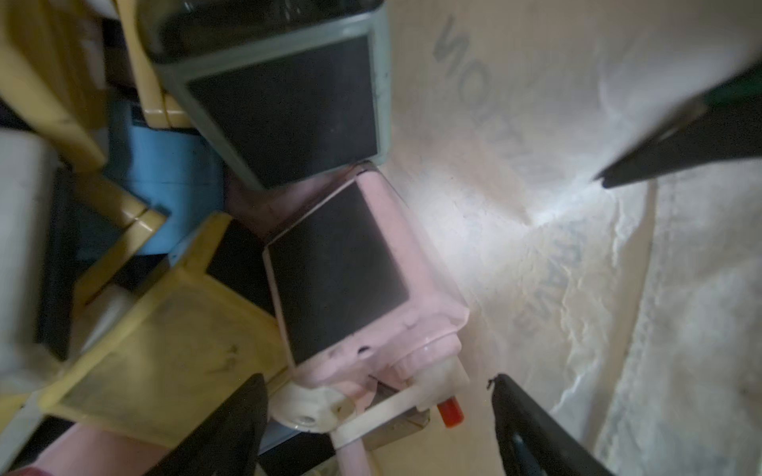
Distance and direction, both horizontal and vertical, from the gripper's aim to the yellow sharpener at pixel (165, 341)? Adjust 6.9 cm to the left and 2.2 cm up.
What distance lies between the blue sharpener at pixel (173, 173) and the tips of the gripper? I'd put it at 11.6 cm.
you're the gripper. is the mint sharpener at pixel (279, 106) less than 6 cm from your fingertips? (Y/N) N
Is the pink sharpener at pixel (342, 272) left or right of the robot hand? For the pink sharpener at pixel (342, 272), it's left.
Based on the wrist camera, what up or down move of the end effector aligns it with the pink sharpener at pixel (342, 272)? Go 4.0 cm up.
